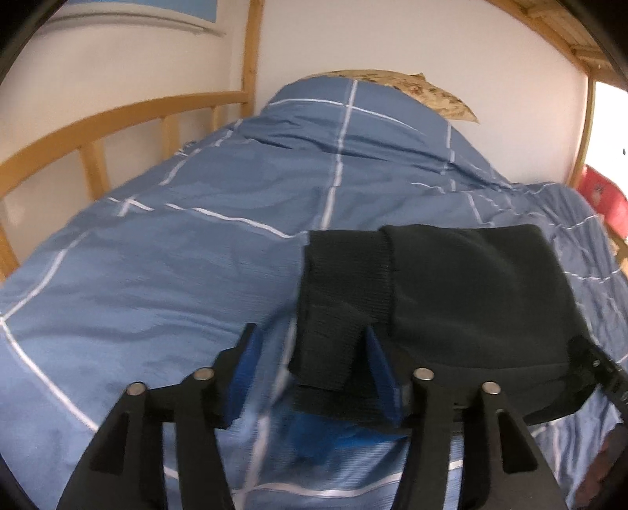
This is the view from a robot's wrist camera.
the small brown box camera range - no small brown box in view
blue checked duvet (x, y) - (x=165, y=282)
patterned pillow (x, y) - (x=428, y=90)
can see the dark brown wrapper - nope
